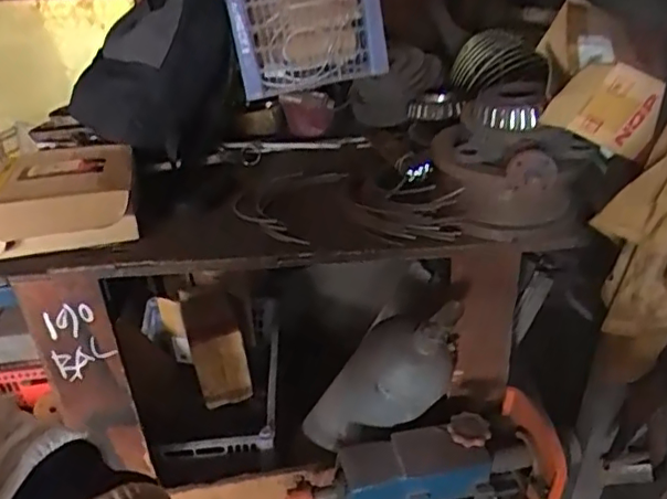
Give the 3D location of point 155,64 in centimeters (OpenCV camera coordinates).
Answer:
(-29.9, -31.0, 106.7)

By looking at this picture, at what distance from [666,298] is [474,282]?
1.300 feet

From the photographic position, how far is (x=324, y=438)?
1.200m

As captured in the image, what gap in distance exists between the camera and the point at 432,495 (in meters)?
1.018

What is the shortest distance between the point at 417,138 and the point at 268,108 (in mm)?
322

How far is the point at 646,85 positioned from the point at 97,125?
0.933m

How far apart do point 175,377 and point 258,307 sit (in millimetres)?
267

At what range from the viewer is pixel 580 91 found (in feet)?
2.583

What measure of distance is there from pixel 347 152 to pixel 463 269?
12.06 inches

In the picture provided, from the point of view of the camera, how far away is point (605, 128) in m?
0.838

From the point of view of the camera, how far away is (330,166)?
3.801 feet

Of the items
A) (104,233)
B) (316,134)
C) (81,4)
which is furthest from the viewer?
(81,4)

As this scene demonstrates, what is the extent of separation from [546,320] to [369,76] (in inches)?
27.15

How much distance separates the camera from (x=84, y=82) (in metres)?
1.189

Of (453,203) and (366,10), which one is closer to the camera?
(453,203)

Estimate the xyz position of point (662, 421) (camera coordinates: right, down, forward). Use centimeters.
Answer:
(46.1, 24.1, 89.3)

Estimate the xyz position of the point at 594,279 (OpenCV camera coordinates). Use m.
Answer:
(0.535, 0.062, 1.303)

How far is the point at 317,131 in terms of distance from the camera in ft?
4.183

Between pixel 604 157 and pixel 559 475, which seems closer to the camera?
pixel 604 157

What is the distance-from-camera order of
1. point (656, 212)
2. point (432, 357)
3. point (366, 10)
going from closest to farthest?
point (656, 212)
point (432, 357)
point (366, 10)

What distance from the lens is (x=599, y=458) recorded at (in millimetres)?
1044

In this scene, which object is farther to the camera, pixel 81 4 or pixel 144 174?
pixel 81 4

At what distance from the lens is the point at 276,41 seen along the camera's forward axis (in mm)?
1112
